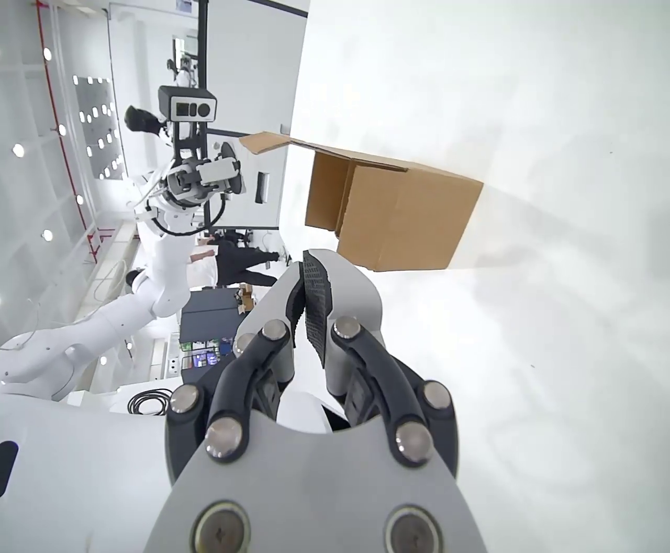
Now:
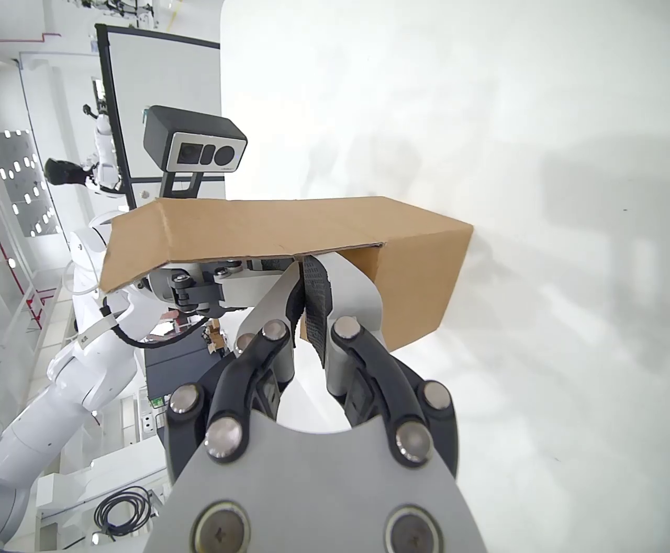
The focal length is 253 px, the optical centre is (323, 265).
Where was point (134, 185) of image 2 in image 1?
[209, 136]
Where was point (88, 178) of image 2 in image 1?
[162, 129]
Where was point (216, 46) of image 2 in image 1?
[304, 14]
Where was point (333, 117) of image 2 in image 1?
[404, 80]
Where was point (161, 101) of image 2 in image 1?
[245, 61]
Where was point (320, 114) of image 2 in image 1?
[393, 78]
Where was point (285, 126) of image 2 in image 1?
[359, 89]
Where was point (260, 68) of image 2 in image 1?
[345, 36]
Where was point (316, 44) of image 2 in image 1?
[401, 16]
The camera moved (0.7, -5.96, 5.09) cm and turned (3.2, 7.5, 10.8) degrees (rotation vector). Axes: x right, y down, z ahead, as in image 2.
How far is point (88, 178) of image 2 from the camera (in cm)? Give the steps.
In image 1: (162, 129)
Lens distortion: too large to triangulate
Depth by eye ≈ 184.5 cm
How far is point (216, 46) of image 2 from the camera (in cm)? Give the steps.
In image 1: (304, 14)
Lens distortion: too large to triangulate
Depth by eye ≈ 66.5 cm
